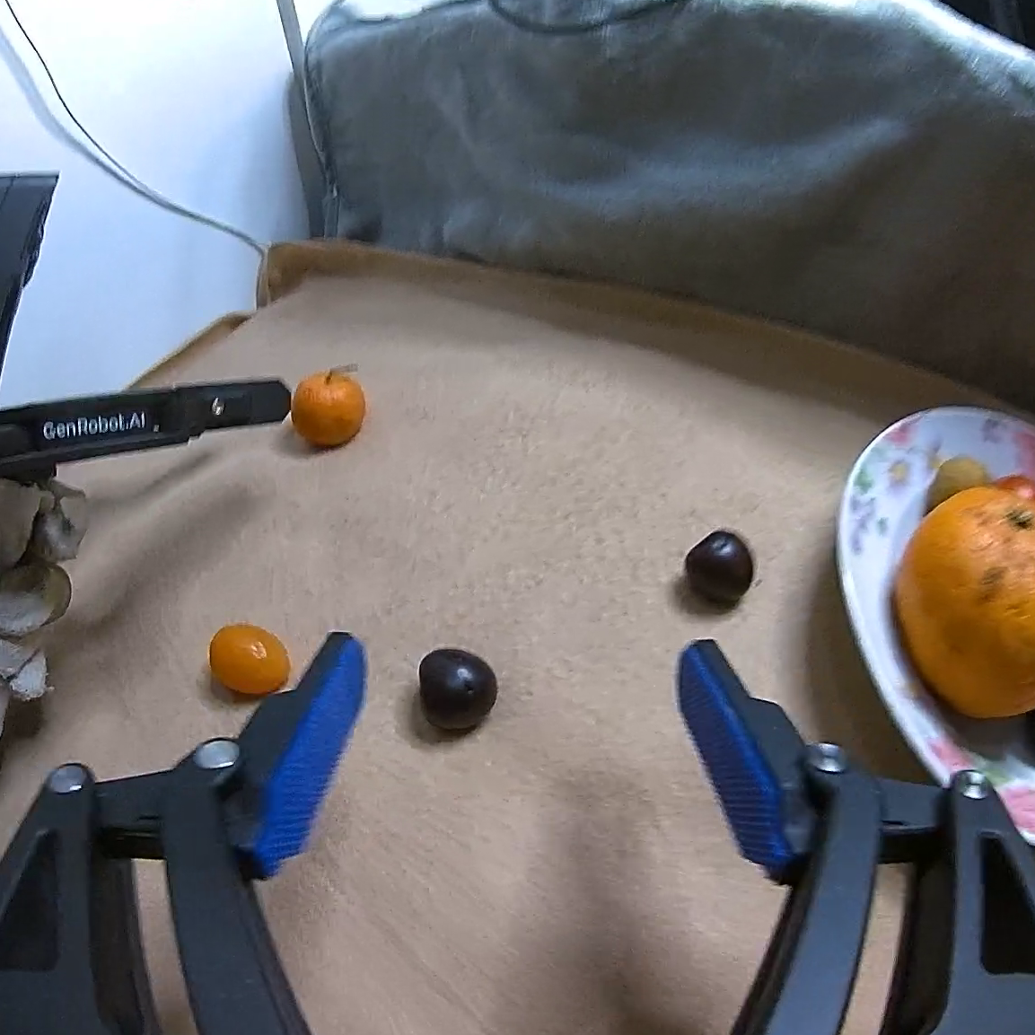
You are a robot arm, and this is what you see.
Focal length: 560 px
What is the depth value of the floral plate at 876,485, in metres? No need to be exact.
Close to 0.16 metres.
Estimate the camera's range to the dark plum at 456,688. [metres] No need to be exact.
I'd say 0.15 metres.
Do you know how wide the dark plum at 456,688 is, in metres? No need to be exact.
I'd estimate 0.02 metres.
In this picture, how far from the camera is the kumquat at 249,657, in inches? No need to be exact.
It's roughly 6 inches from the lens.
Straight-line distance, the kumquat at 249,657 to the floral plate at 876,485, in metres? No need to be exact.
0.22 metres or so.
